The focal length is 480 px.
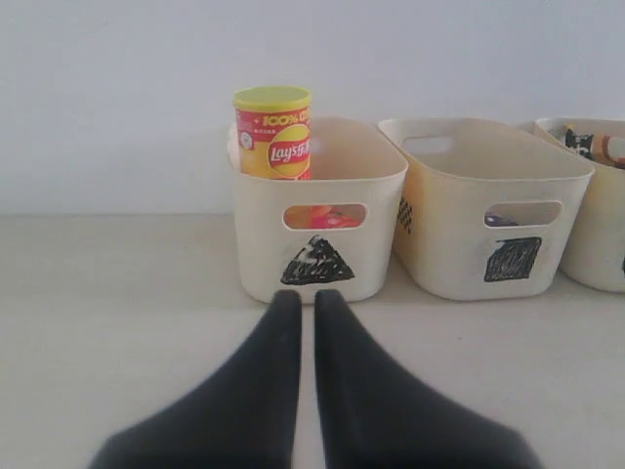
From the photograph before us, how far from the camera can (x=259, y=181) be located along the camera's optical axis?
0.419 m

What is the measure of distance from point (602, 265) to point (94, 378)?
506mm

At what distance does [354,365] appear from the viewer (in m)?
0.079

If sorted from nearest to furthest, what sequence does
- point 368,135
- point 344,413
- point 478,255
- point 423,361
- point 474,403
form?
point 344,413 → point 474,403 → point 423,361 → point 478,255 → point 368,135

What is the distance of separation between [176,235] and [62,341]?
221 millimetres

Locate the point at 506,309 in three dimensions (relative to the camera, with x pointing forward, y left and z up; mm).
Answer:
(500, -202, -99)

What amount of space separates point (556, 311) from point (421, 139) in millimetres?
282

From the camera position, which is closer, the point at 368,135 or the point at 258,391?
the point at 258,391

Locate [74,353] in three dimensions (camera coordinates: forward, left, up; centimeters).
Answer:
(42.2, 20.5, -12.2)

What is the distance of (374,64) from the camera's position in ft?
2.059

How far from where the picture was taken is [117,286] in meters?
0.519

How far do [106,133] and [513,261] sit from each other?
0.515 metres

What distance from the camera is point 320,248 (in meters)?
0.454

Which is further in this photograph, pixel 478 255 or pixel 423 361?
pixel 478 255

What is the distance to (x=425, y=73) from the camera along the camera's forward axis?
0.638 m

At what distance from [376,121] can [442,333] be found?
315 mm

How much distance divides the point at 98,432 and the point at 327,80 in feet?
1.536

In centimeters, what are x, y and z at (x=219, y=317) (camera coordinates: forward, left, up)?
(47.5, 9.0, -10.3)

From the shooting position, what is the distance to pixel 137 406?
369mm

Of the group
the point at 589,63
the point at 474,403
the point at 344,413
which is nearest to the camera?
the point at 344,413

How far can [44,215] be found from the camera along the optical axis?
67.7 cm

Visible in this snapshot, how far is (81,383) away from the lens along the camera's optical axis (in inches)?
15.32

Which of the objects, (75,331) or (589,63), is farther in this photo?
(589,63)
